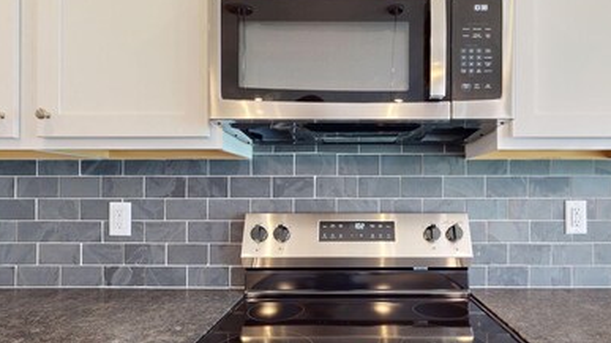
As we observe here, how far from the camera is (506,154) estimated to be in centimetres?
137

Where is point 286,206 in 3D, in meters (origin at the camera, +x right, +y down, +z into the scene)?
(-0.06, 0.12, 1.60)

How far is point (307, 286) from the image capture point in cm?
150

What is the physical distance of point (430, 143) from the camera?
61.0 inches

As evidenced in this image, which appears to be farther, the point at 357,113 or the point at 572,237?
the point at 572,237

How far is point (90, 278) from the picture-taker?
64.8 inches

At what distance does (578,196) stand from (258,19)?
1.15m

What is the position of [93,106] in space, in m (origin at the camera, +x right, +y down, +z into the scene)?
(-0.54, -0.17, 1.30)

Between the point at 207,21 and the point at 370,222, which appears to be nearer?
the point at 207,21

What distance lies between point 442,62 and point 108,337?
99 centimetres

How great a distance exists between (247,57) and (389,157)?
1.98ft

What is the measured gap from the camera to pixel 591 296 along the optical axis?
138 centimetres

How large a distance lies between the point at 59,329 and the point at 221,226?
573mm

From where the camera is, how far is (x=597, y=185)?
4.91ft

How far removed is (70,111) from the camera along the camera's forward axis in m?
1.30

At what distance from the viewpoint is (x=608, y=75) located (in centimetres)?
117

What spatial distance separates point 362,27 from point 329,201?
0.61m

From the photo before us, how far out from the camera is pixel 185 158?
1612 mm

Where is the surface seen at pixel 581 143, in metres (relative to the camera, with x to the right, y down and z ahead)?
(0.73, -0.07, 1.19)

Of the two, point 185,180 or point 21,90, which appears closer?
point 21,90

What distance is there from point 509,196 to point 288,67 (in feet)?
2.82
